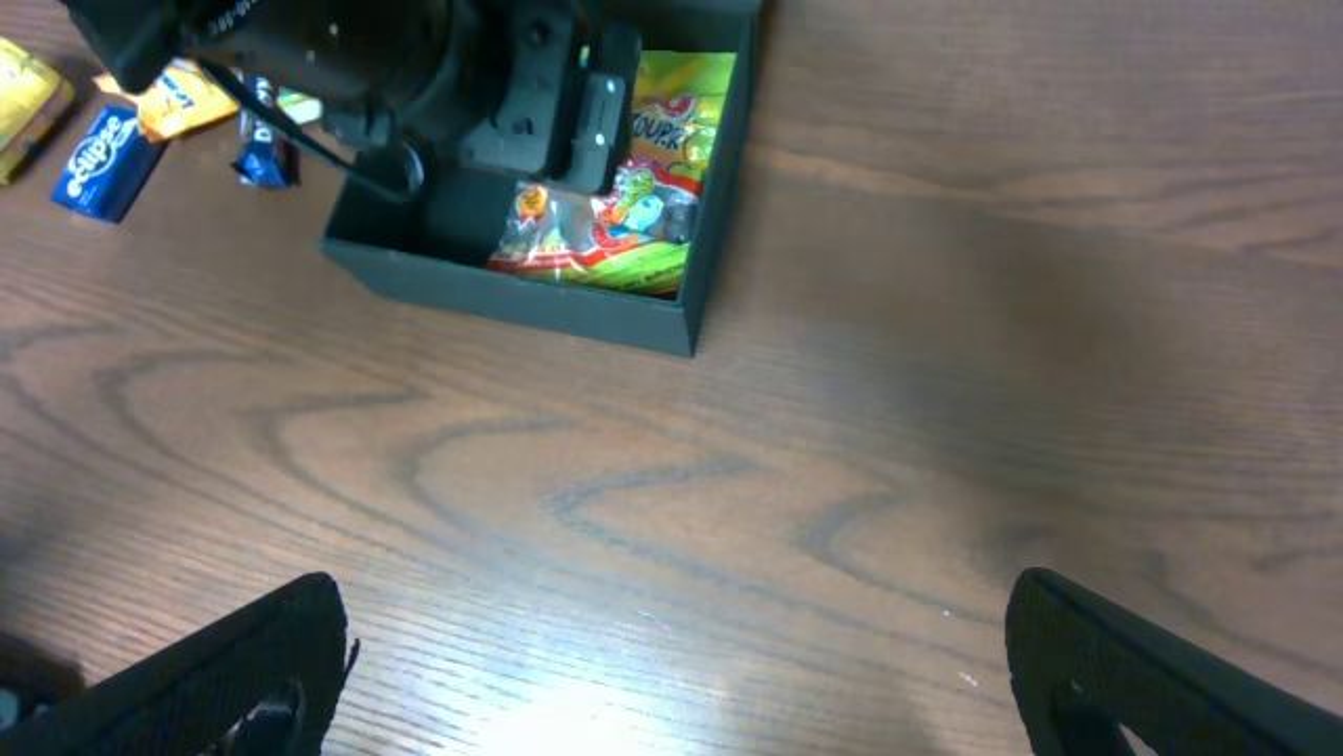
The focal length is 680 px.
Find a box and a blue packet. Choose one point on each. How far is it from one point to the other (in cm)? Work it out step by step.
Box: at (454, 232), depth ≈ 43.5 cm
Blue packet: at (110, 166), depth ≈ 44.7 cm
Gap across the image ≈ 23.8 cm
Depth gap = 44.7 − 43.5 = 1.2 cm
Straight-line distance = √(gap across the image² + depth gap²) = √(23.8² + 1.2²) = 23.8 cm
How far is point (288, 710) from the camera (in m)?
0.087
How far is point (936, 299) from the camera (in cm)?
39.7
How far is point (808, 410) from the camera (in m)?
0.385
